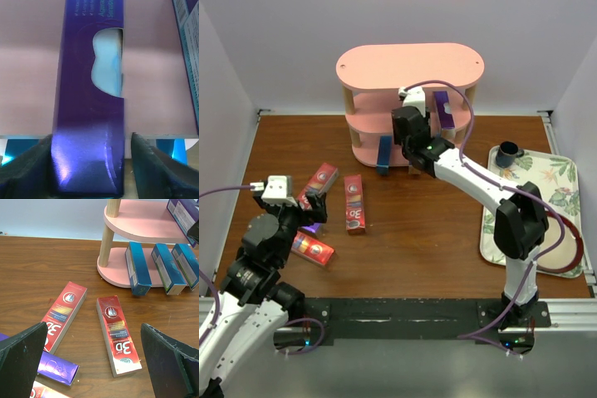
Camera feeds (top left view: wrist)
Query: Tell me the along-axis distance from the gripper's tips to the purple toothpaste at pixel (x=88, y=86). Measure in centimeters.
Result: 1.3 cm.
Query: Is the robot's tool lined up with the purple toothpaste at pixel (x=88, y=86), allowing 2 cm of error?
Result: No.
